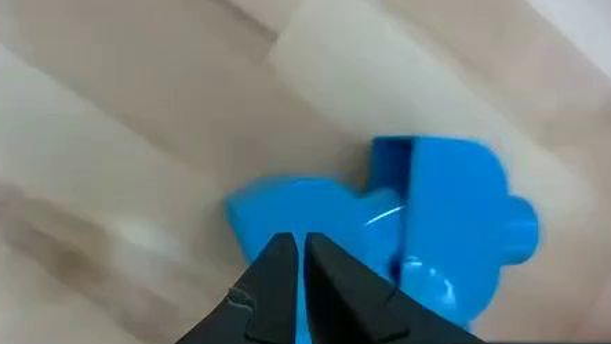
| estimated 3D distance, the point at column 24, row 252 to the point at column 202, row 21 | 3.9 inches. |
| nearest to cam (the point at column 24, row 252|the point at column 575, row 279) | The point at column 24, row 252. |
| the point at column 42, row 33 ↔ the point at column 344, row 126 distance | 4.3 inches. |
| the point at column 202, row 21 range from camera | 6.1 inches. |
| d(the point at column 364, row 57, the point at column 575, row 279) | 5.5 inches. |
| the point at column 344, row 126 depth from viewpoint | 6.9 inches. |
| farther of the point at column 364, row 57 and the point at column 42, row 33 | The point at column 364, row 57. |
